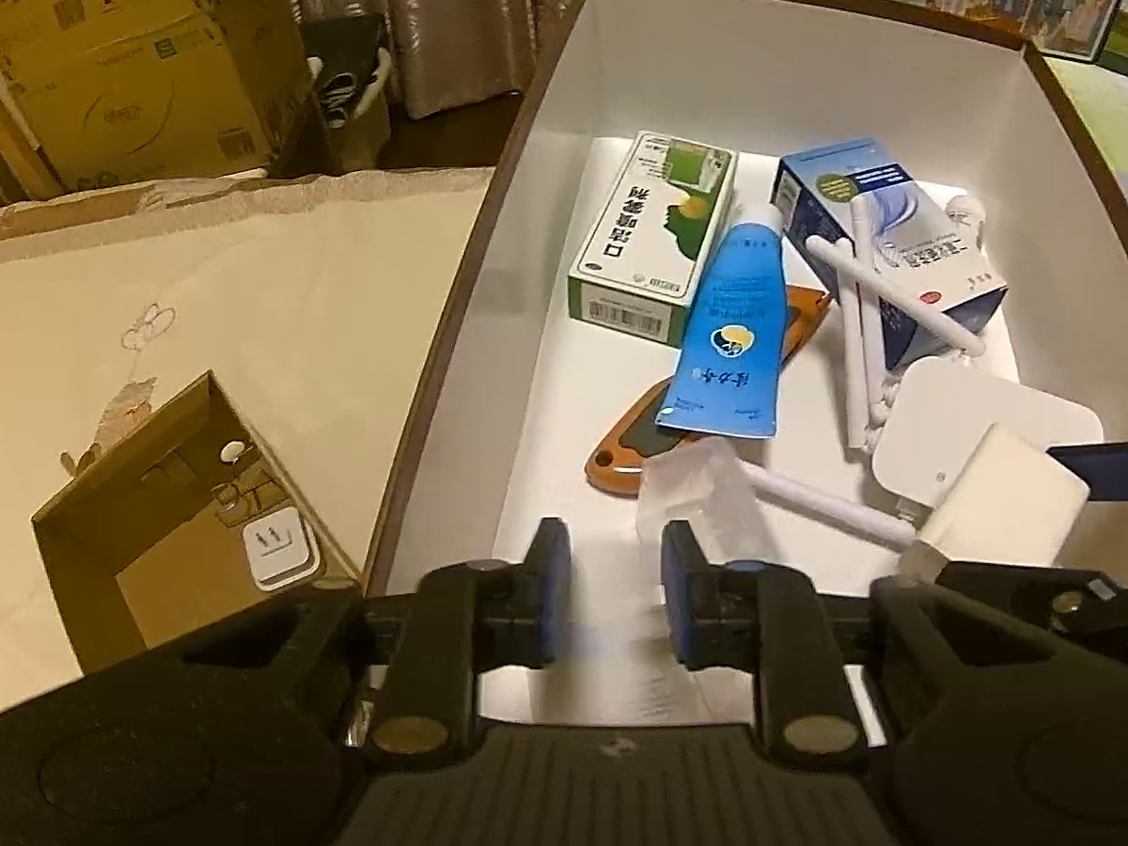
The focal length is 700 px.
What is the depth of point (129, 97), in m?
0.754
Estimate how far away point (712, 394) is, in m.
0.279
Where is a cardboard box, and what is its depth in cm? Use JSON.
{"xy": [183, 527], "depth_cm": 54.3}
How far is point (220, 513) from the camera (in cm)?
55.1
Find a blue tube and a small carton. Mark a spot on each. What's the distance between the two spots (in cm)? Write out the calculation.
Blue tube: pixel (721, 391), depth ~ 27.8 cm
Small carton: pixel (637, 268), depth ~ 31.1 cm
Offset in the image plane ~ 6.3 cm
Depth offset = 31.1 - 27.8 = 3.3 cm
Total distance = sqrt(offset in the image plane**2 + depth offset**2) = sqrt(6.3**2 + 3.3**2) = 7.1 cm
